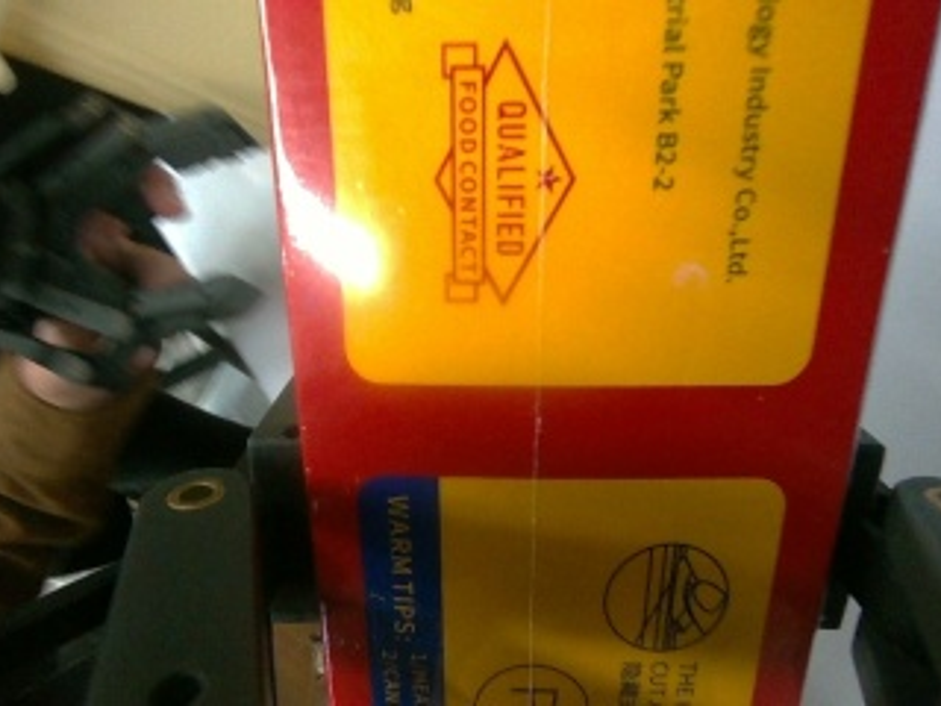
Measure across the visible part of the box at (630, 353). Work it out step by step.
Real size ≈ 5.7 cm
Edges: (295, 353), (868, 353)
Size in the image = 868 − 295 = 573 px
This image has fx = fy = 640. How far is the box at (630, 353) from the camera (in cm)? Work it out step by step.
Distance = focal length × real size ÷ size in the image = 640 × 5.7 ÷ 573 = 6.4 cm
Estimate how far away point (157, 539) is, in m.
0.063
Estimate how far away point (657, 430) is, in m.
0.065
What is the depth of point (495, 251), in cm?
6.0
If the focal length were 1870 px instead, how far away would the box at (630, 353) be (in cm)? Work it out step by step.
Distance = focal length × real size ÷ size in the image = 1870 × 5.7 ÷ 573 = 18.6 cm
